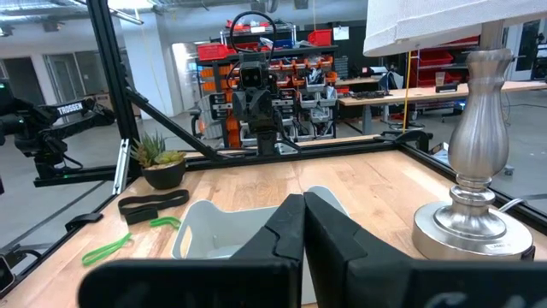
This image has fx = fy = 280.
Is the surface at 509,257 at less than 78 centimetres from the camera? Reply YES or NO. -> YES
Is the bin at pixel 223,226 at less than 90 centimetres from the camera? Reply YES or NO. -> YES
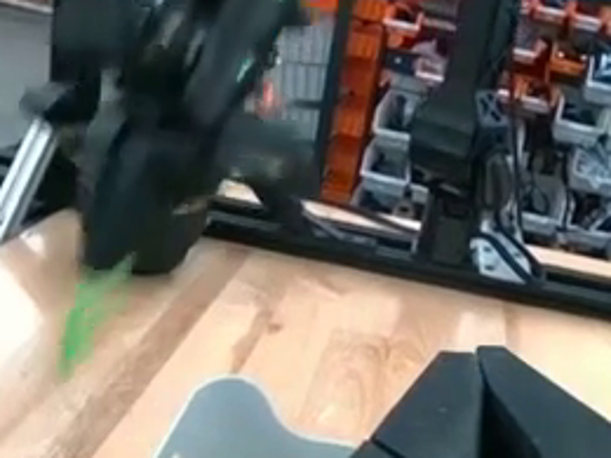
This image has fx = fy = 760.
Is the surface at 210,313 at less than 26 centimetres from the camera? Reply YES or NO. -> NO
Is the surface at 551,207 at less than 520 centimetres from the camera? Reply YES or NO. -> YES
